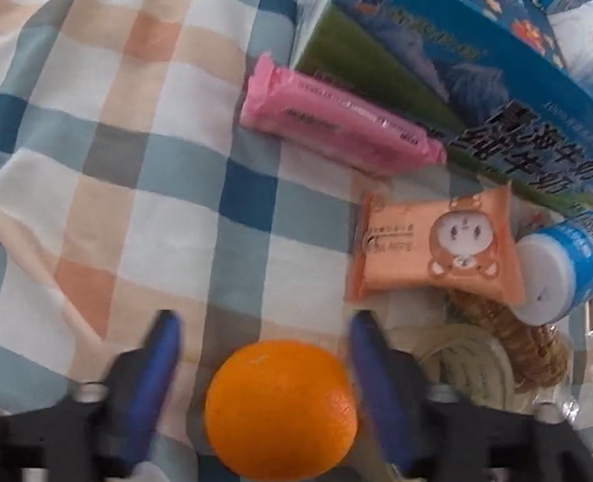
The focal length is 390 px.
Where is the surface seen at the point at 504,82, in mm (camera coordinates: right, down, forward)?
(104, -75, 157)

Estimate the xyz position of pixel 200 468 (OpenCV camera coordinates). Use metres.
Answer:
(-0.042, 0.109, 0.155)

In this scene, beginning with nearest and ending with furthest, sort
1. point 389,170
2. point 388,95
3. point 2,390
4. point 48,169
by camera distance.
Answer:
point 2,390
point 48,169
point 388,95
point 389,170

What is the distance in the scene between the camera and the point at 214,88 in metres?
0.19

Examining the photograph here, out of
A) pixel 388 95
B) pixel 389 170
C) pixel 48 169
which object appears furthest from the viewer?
pixel 389 170

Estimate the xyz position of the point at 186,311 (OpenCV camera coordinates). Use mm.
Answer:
(-49, 32, 167)

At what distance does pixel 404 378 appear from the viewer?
85mm

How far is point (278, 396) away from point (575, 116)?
0.665 ft

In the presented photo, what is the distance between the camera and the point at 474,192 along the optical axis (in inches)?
9.50

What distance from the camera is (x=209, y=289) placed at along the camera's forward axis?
0.17 metres

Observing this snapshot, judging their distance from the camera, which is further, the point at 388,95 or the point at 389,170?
the point at 389,170

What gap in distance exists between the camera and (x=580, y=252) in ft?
0.50

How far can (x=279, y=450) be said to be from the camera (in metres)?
0.12

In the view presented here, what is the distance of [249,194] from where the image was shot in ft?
0.63

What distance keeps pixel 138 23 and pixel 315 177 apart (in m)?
0.14

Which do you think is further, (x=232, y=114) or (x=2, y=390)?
(x=232, y=114)

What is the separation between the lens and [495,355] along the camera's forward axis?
173mm

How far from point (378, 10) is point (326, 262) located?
124 mm

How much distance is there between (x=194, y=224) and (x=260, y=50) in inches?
4.51

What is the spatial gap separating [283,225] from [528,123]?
0.491 ft

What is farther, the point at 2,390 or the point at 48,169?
the point at 48,169

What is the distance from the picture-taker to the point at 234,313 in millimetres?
176
